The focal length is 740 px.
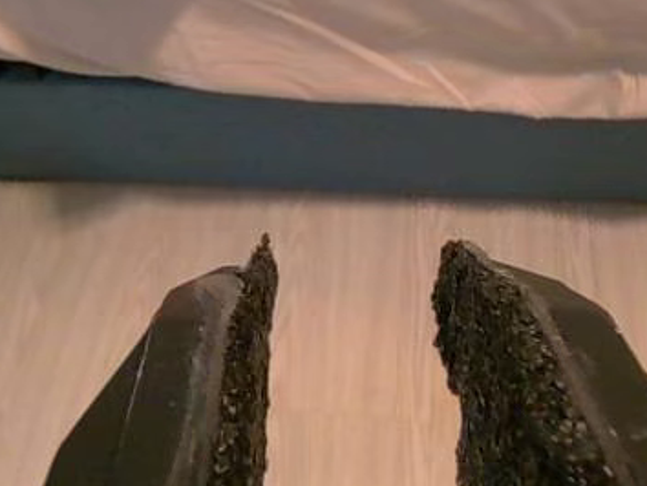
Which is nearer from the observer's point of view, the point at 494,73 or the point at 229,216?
the point at 494,73

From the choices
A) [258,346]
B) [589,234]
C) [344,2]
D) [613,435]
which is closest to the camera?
[613,435]

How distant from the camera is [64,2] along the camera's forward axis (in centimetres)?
67.5

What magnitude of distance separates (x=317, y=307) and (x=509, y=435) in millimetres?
763

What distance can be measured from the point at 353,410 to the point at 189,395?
72.0 centimetres

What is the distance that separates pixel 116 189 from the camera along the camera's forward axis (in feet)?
3.133

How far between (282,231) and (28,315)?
1.042ft

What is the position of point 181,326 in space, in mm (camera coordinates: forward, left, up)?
(78, 15, -9)

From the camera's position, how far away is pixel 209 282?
87mm

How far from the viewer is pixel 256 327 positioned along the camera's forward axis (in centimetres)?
8.6

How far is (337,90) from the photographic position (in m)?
0.732

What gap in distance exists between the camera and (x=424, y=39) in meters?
0.683

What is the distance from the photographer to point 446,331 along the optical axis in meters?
0.108

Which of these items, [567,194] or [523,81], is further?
[567,194]

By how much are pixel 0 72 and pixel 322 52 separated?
0.365m

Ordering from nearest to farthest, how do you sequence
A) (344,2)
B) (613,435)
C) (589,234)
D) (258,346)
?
(613,435)
(258,346)
(344,2)
(589,234)

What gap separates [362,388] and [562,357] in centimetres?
72.4

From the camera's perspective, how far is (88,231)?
91.9 cm

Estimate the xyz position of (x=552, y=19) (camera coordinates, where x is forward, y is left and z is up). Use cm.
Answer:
(65.3, -20.0, 19.6)

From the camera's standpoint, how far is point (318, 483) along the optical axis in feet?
2.386

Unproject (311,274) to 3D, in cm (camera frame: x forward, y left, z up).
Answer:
(86.5, 1.5, -3.6)

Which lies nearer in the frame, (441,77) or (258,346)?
(258,346)

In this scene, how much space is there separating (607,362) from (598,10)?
0.642 meters
